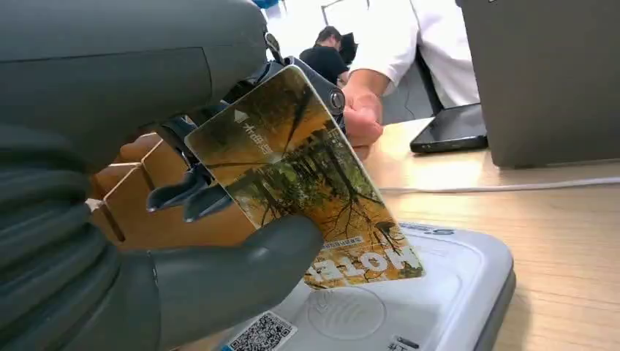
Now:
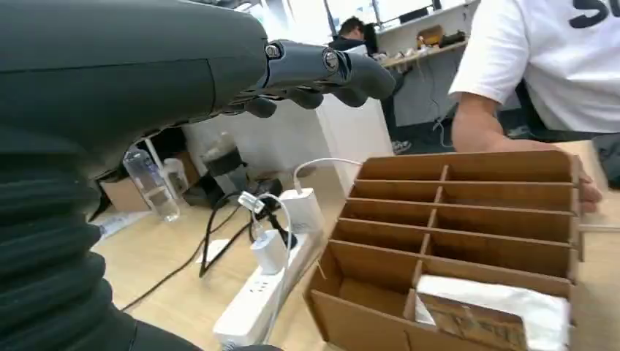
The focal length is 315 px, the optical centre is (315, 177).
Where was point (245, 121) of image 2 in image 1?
hidden
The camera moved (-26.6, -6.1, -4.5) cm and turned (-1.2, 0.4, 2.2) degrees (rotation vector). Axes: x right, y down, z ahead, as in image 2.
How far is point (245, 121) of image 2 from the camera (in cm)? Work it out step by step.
In image 1: hidden, so can't triangulate
Depth ≈ 76.7 cm
